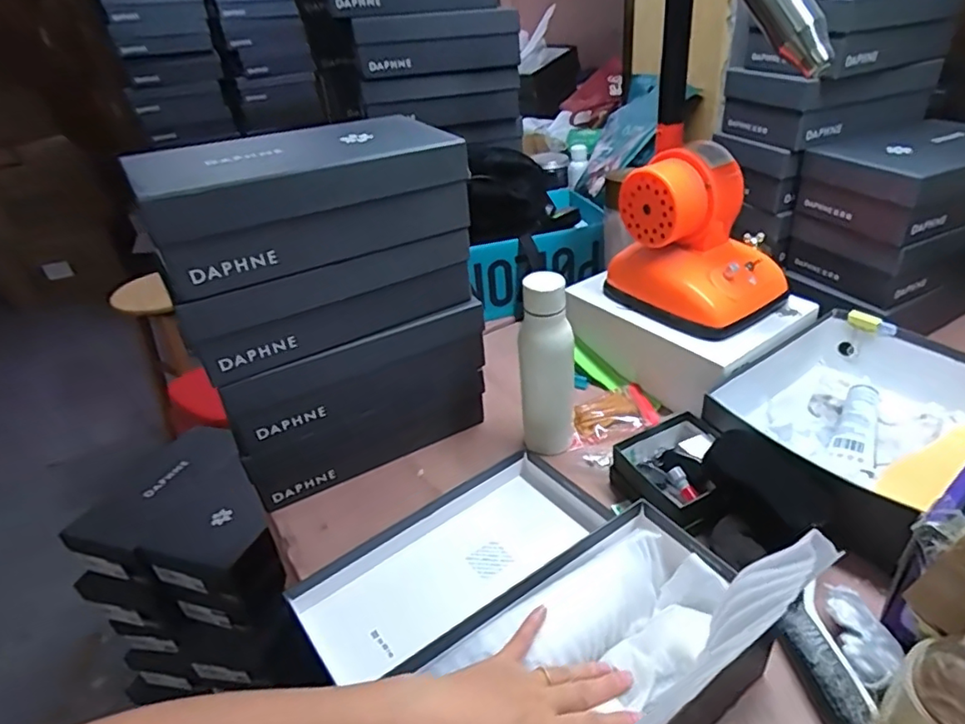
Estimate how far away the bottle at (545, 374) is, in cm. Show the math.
Edge pixels: (544, 270), (548, 456)
True span ≈ 22.2 cm
Span in pixels = √((548 - 544)² + (456 - 270)²) = 186 px
Focal length ≈ 580 px
Distance = focal length × true span / span in pixels = 580 × 22.2 / 186 = 69.2 cm
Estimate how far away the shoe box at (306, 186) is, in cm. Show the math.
Edge pixels: (142, 230), (467, 164)
True span ≈ 34.3 cm
Span in pixels = √((467 - 142)² + (230 - 164)²) = 332 px
Distance = focal length × true span / span in pixels = 580 × 34.3 / 332 = 59.9 cm
